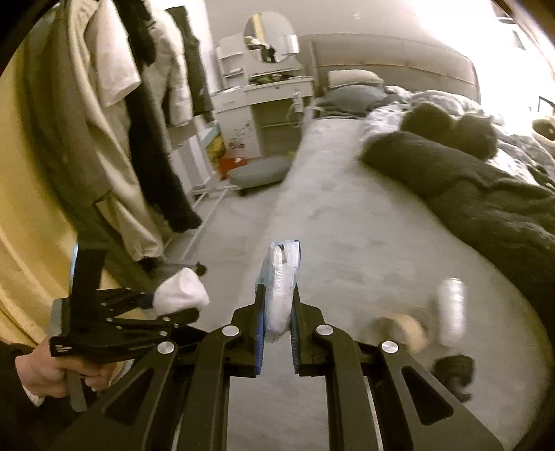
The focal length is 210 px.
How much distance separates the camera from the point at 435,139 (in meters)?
0.34

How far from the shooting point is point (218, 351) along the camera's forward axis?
0.215 feet

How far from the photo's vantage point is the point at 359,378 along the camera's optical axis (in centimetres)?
5.2

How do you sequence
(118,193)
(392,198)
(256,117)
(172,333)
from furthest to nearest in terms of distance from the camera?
(256,117) → (118,193) → (392,198) → (172,333)

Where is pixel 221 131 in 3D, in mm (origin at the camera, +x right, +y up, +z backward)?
(-447, 817, -1526)

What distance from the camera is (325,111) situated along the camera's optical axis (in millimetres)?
940

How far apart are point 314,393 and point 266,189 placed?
4.212ft

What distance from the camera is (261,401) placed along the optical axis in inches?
5.61

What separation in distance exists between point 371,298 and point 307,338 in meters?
0.16

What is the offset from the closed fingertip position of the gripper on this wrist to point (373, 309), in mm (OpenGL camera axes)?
(97, -42, -63)

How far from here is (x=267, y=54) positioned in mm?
1274

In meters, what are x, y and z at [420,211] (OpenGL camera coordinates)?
(0.235, 0.035, -0.289)

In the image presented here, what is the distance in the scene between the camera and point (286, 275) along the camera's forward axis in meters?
0.10

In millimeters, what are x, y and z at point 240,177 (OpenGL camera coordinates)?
(-227, 349, -1296)

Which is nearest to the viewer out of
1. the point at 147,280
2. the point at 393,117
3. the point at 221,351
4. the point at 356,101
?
the point at 221,351

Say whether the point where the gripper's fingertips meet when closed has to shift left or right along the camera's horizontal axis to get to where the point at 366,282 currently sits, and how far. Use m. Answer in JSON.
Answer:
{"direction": "right", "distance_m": 0.099}

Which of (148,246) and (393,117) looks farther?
(393,117)

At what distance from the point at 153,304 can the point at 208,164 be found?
1340mm

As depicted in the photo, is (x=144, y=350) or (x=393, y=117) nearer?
(x=144, y=350)

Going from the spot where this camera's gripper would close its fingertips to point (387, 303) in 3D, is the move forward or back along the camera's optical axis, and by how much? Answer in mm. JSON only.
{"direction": "forward", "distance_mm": 64}

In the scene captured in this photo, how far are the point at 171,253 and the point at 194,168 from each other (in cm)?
62.4

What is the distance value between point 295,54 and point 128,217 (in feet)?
5.42

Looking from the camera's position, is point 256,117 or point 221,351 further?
point 256,117

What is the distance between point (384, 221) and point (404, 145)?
155 mm

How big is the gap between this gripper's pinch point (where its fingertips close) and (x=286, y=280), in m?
0.03

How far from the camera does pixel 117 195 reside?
45.7 cm

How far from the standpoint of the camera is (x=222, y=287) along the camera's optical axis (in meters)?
0.81
